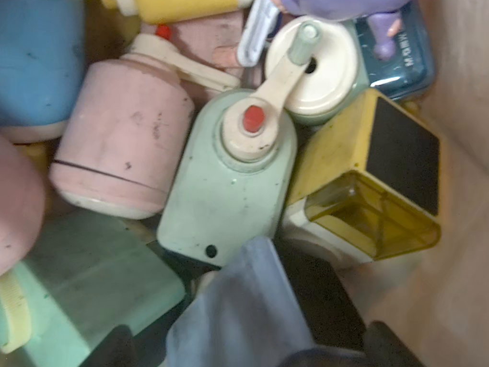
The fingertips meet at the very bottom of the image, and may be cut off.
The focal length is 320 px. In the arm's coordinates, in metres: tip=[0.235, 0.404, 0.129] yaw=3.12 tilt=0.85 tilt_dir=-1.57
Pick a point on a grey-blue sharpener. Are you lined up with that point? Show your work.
Grey-blue sharpener: at (231, 308)
Where the gripper would land if lowered straight down: (250, 340)
Error right in the image ≈ -0.007 m
Error up in the image ≈ 0.009 m
Image right, in the arm's axes = (cos(yaw), sin(yaw)) = (cos(3.12), sin(3.12)) = (-1.000, 0.022)
Image up, in the arm's axes = (-sin(yaw), cos(yaw)) = (-0.022, -1.000)
Move = error right * image right + error up * image up = -0.007 * (-1.000, 0.022) + 0.009 * (-0.022, -1.000) = (0.007, -0.009) m
Target = tip + move = (0.235, 0.404) + (0.007, -0.009) = (0.242, 0.395) m
Length of the move = sqrt(0.007^2 + (-0.009)^2) = 0.011 m
Lined up (within 0.02 m)? 0.011 < 0.02, so yes
